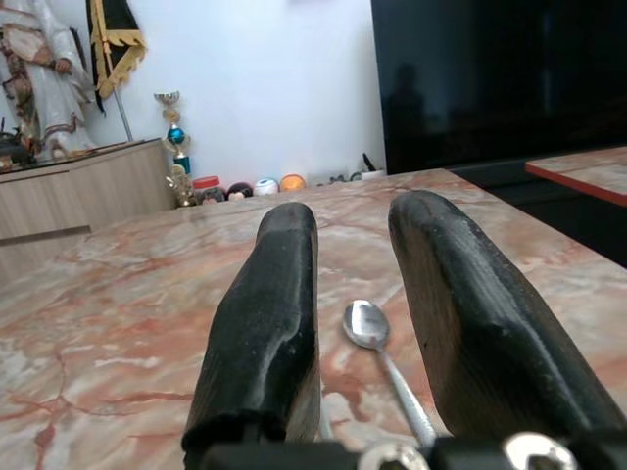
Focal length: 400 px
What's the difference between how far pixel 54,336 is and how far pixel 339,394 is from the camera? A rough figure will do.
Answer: How much farther pixel 54,336 is than pixel 339,394 from the camera: 7 inches.
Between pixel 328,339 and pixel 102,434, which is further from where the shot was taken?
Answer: Of the two, pixel 102,434 and pixel 328,339, the farther is pixel 328,339.
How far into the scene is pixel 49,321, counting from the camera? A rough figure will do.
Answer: From the look of it, pixel 49,321 is 20 inches from the camera.
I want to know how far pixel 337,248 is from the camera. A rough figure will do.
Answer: Pixel 337,248 appears at a camera distance of 23 inches.
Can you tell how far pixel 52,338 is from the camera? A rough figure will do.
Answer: In camera coordinates, pixel 52,338 has a depth of 18 inches.
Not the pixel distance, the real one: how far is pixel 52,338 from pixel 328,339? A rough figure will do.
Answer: Straight-line distance, pixel 52,338 to pixel 328,339: 13 inches.
